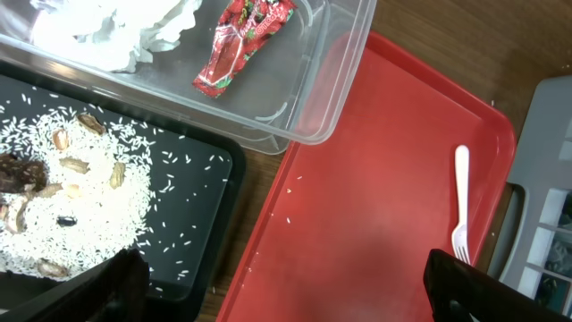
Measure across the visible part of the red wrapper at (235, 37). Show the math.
True span ≈ 4.3 cm
Edge pixels: (219, 22), (253, 53)
Span in pixels = sqrt((253 - 219)^2 + (53 - 22)^2) = 46 px
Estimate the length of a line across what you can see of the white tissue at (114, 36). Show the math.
True span ≈ 12.8 cm
Edge pixels: (32, 36), (180, 36)
Span in pixels = 180 - 32 = 148 px
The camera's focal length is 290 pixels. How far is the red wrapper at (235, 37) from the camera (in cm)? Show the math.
Depth = focal length * true span / span in pixels = 290 * 4.3 / 46 = 27.1 cm
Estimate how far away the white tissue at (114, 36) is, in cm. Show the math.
Depth = focal length * true span / span in pixels = 290 * 12.8 / 148 = 25.1 cm
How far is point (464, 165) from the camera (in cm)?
37.4
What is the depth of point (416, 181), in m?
0.367
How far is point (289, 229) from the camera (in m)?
0.324
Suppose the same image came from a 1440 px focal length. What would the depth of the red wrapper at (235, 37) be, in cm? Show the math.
Depth = focal length * true span / span in pixels = 1440 * 4.3 / 46 = 134.6 cm
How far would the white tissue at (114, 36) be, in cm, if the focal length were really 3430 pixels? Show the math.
Depth = focal length * true span / span in pixels = 3430 * 12.8 / 148 = 296.6 cm
